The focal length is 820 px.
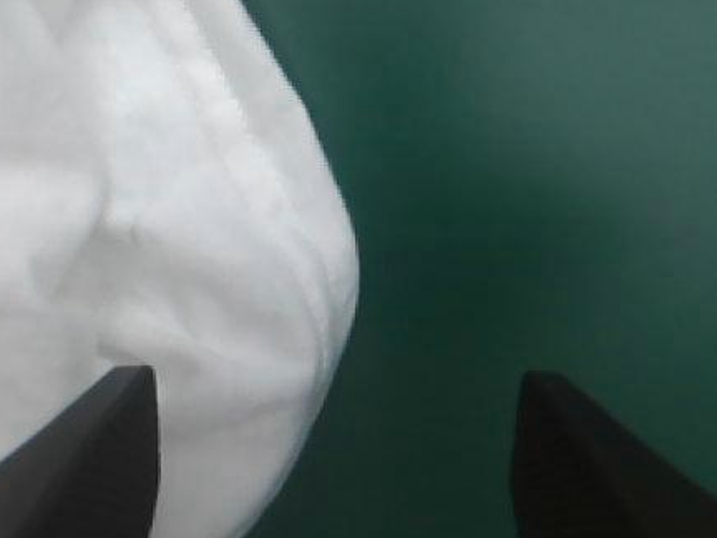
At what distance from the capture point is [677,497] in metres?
0.088

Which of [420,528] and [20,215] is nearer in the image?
[20,215]

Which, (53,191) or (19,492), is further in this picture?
(53,191)

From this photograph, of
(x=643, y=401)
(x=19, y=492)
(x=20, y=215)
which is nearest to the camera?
(x=19, y=492)

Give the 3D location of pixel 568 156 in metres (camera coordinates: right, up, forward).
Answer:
(0.039, 0.021, 0.152)

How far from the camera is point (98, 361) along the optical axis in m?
0.143

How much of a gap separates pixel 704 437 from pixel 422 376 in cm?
5.6

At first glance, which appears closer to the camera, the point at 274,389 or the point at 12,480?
the point at 12,480

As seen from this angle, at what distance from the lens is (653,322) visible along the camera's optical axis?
160 mm

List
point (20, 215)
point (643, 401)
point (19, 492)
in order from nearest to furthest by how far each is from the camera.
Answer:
point (19, 492) < point (20, 215) < point (643, 401)

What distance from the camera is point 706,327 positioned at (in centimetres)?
16.0

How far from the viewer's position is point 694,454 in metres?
0.168

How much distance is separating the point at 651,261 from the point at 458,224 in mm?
36

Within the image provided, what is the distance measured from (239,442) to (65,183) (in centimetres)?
5.4

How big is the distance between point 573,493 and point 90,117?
94 millimetres

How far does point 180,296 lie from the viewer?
0.461 feet

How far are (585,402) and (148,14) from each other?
9.4 cm

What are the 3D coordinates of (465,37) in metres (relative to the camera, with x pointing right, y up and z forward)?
(0.019, 0.042, 0.146)

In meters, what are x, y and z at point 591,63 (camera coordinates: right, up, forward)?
(0.042, 0.037, 0.147)

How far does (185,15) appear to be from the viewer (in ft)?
0.458

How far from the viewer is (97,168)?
0.136 m

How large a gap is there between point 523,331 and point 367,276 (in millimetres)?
32

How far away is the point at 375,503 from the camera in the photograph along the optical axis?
17.3cm
